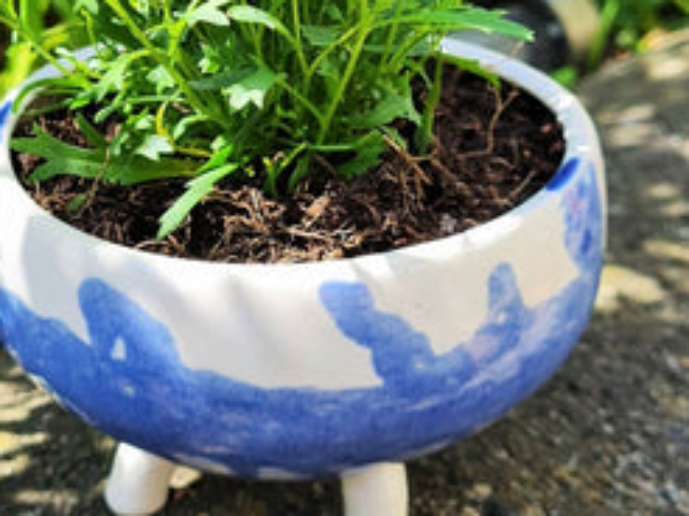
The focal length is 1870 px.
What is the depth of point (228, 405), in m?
0.360
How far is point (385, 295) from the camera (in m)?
0.355
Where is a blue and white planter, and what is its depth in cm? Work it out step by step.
Position in the image: (295, 332)
Opposite edges: (9, 349), (586, 315)
Size in pixels = √((586 - 9)² + (349 - 315)²) = 578 px
Real size ≈ 11.2 cm
Depth = focal length · real size / size in pixels = 1870 · 11.2 / 578 = 36.2 cm
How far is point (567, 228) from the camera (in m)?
0.377
